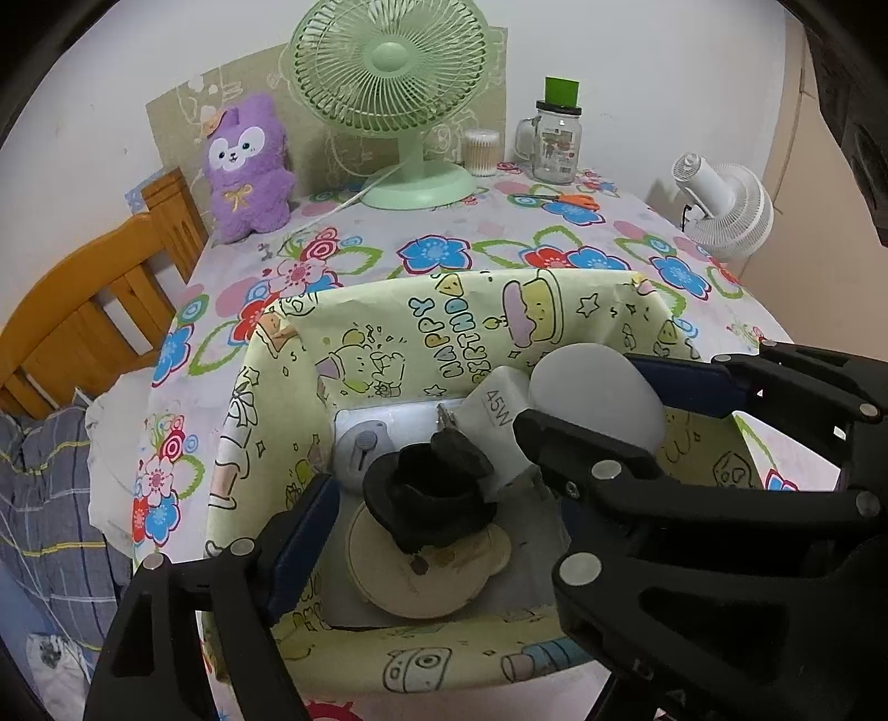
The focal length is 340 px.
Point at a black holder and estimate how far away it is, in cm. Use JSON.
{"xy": [428, 499], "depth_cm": 13.4}
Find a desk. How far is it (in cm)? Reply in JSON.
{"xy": [500, 233], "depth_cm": 35.6}
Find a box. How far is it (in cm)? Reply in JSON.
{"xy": [261, 422], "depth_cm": 12.1}
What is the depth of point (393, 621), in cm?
13.9
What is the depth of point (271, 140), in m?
0.327
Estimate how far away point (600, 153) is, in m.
0.562
